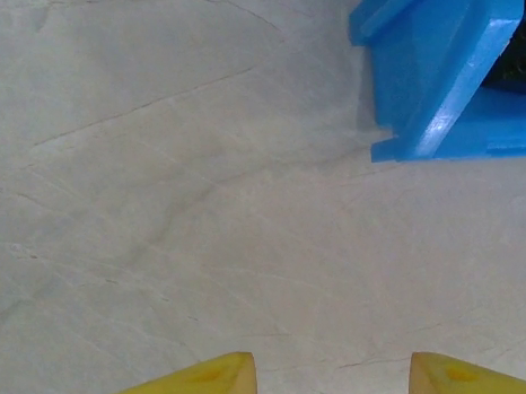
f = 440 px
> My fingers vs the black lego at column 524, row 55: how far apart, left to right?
right by 9.9 cm
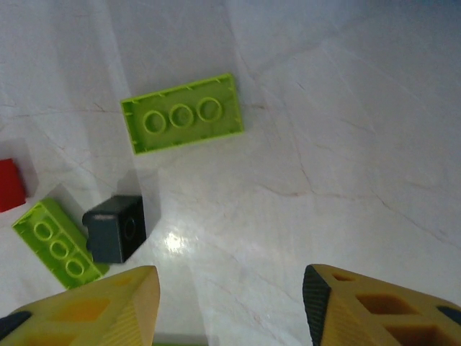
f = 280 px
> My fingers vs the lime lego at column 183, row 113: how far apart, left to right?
left by 2.6 cm
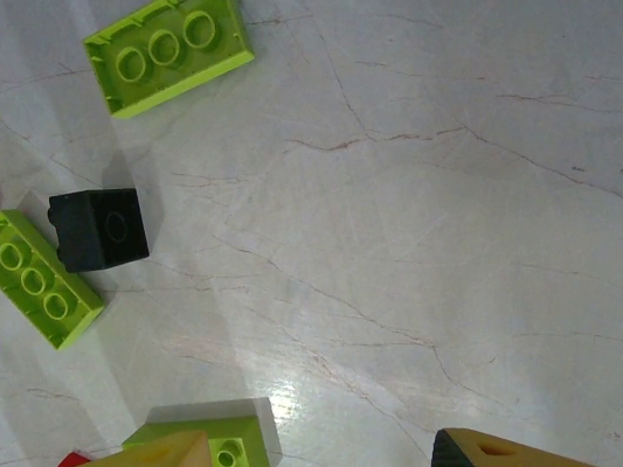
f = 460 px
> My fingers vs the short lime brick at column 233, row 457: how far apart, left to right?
left by 3.7 cm
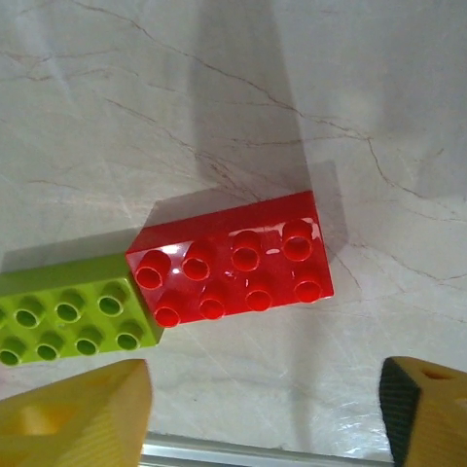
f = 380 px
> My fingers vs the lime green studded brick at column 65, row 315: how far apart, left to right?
left by 6.9 cm
